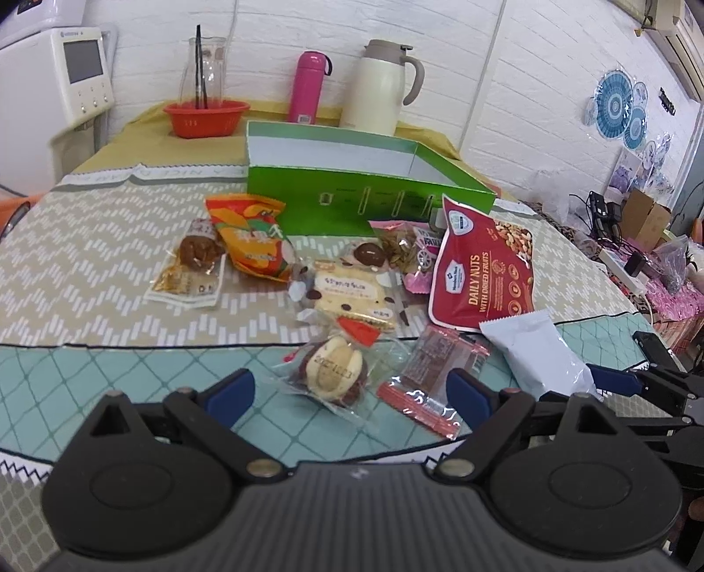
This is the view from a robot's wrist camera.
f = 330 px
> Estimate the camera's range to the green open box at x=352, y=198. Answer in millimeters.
298
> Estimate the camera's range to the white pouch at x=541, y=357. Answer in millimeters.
215
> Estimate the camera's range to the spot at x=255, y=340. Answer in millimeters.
199
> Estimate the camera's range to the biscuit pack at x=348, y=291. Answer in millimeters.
237
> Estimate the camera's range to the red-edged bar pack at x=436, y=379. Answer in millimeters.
198
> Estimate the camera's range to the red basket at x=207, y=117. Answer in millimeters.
491
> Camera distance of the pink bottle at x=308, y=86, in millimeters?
598
